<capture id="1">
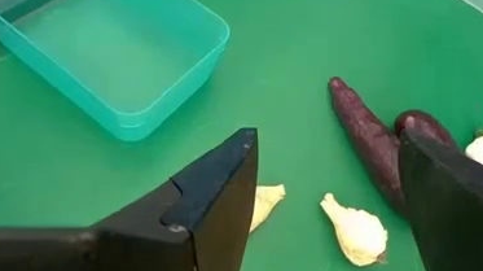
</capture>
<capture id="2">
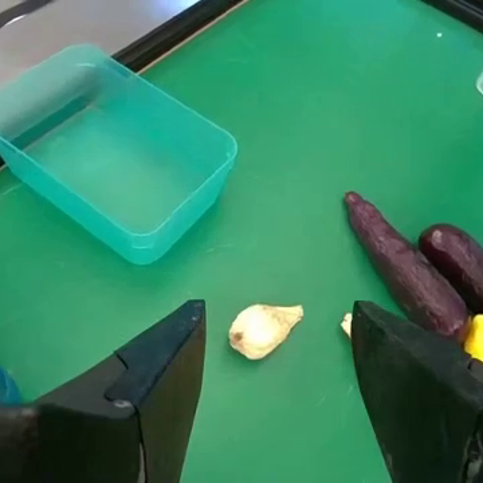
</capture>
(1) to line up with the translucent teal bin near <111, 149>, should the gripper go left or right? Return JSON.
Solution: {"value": "left"}
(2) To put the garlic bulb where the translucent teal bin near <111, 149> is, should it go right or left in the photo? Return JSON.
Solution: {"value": "left"}
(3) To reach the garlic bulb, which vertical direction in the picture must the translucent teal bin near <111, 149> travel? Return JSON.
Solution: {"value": "down"}
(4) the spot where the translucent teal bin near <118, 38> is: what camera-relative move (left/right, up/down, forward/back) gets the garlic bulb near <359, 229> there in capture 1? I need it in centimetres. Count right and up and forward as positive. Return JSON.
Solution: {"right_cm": -22.0, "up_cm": 16.0, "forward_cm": 5.8}
